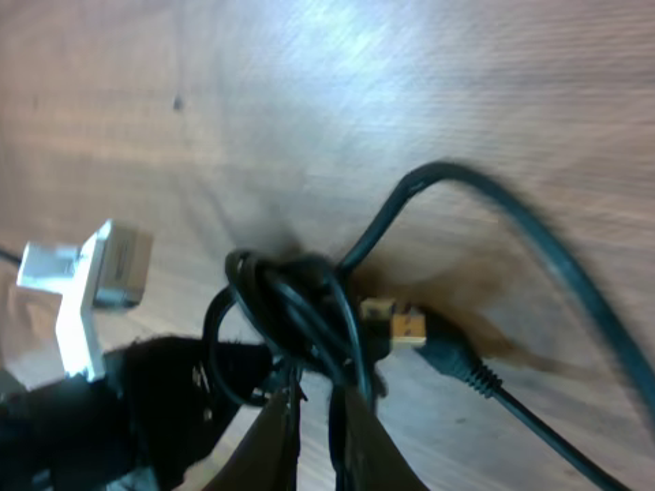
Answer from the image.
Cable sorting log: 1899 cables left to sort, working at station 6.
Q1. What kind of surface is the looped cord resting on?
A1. A wooden surface

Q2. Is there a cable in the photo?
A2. Yes, there is a cable in the photo.

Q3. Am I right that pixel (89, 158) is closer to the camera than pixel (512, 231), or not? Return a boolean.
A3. false

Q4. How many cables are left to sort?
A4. 1899 cables

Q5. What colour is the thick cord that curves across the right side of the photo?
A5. Black

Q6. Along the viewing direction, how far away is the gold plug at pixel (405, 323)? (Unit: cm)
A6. The range from the camera to the gold plug at pixel (405, 323) is 20.0 cm.

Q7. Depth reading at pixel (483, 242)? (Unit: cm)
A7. Pixel (483, 242) appears at a camera distance of 18.8 cm.

